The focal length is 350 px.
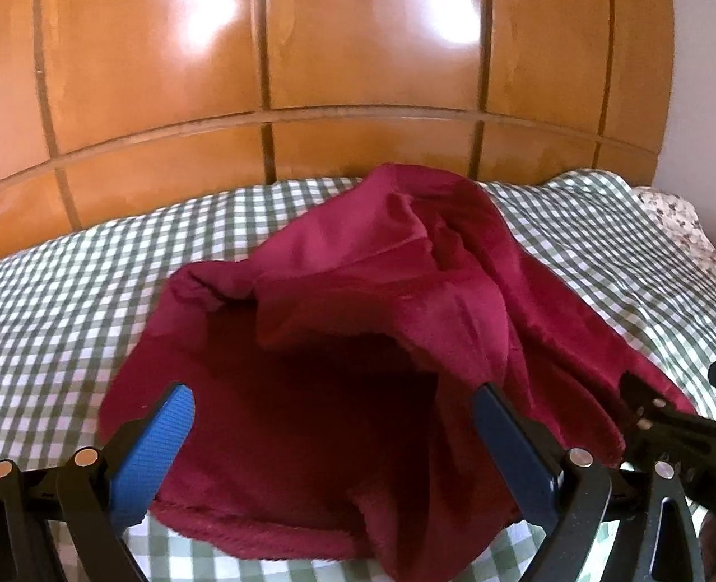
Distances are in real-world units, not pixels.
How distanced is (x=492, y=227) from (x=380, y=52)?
338 mm

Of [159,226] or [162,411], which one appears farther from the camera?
[159,226]

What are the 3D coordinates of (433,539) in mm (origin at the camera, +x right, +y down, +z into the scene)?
(44, 134, 150)

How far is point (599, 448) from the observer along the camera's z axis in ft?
0.66

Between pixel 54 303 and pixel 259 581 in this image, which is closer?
pixel 259 581

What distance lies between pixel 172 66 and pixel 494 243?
52.1 cm

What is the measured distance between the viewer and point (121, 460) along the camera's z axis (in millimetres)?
59

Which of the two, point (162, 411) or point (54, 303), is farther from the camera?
point (54, 303)

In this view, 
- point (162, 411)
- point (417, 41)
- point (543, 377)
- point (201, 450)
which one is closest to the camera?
point (162, 411)

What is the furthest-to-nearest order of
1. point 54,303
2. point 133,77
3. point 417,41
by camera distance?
point 417,41 → point 133,77 → point 54,303

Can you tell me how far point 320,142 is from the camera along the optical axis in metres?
0.54

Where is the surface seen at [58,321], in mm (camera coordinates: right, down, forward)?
(-353, 36, 296)

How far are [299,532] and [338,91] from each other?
1.859 ft

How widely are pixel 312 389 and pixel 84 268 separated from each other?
385mm

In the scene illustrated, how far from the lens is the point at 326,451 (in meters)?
0.20

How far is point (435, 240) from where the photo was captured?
0.38 meters

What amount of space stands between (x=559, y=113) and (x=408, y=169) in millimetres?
446

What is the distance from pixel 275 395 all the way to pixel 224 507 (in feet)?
0.29

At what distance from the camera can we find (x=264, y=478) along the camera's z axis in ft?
0.61

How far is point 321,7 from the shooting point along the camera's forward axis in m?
0.40

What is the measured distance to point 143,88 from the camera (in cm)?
39.1

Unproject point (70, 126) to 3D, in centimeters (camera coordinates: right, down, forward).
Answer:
(-46.4, -27.3, 37.2)

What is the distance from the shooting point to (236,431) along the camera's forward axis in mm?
208
